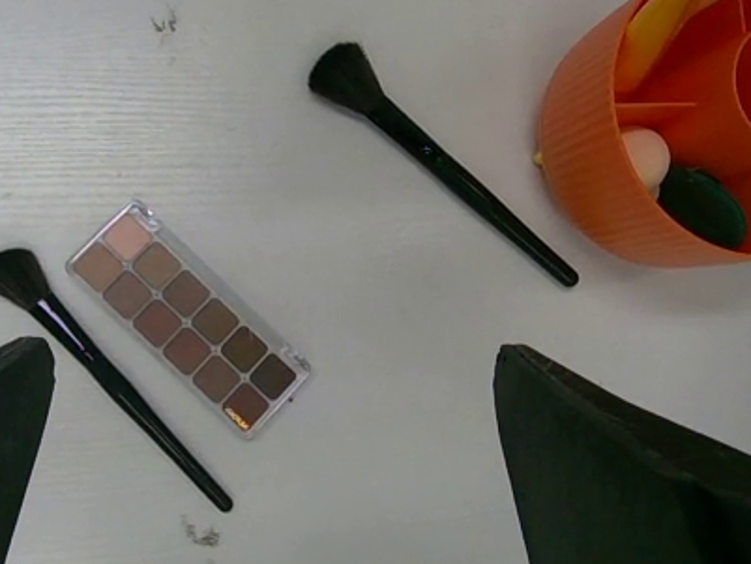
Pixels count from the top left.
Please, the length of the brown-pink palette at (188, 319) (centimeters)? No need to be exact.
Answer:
13 centimeters.
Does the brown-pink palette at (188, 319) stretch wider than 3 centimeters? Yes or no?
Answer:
Yes.
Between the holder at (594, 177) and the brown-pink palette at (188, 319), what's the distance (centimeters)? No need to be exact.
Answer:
21 centimeters.
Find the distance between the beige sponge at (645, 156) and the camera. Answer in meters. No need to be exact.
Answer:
0.35 meters.
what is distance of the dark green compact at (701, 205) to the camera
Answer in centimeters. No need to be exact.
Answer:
35 centimeters.
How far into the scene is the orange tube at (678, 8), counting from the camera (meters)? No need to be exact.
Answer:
0.32 meters.
